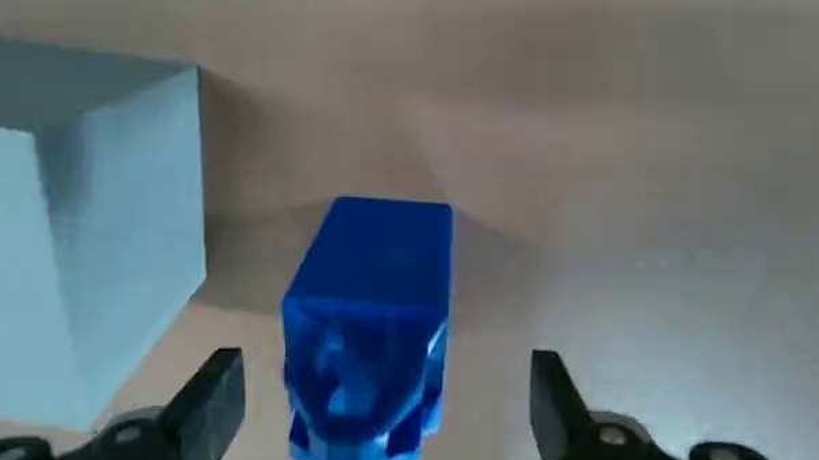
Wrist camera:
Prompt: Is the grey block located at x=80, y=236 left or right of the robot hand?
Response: My answer: left.

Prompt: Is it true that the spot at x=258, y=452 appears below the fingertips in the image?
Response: Yes.

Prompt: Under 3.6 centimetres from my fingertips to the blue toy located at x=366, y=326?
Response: Yes.

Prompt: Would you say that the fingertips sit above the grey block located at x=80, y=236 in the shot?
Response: No.

